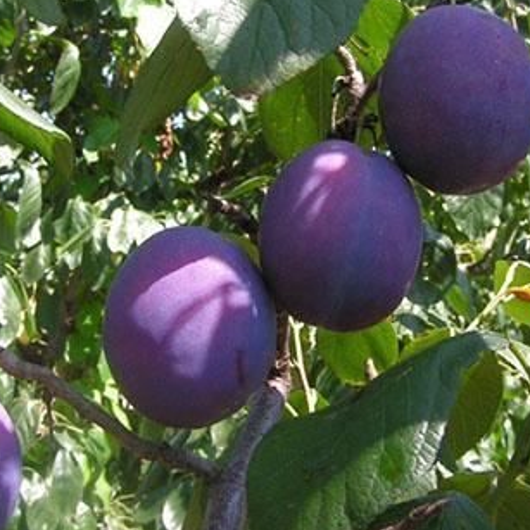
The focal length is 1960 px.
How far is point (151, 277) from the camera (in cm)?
50.1
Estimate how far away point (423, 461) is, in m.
0.468
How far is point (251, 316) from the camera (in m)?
0.498
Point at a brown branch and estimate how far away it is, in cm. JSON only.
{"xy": [94, 411], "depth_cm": 48.0}
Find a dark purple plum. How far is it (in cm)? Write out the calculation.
Pixel: (189, 328)
Edges: (187, 227), (190, 427)
Apparent span = sqrt((190 - 187)**2 + (427 - 227)**2) = 200 px
True span ~ 5.1 cm
Distance = focal length * true span / apparent span = 1960 * 5.1 / 200 = 50.0 cm
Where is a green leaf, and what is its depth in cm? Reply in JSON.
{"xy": [356, 453], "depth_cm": 47.6}
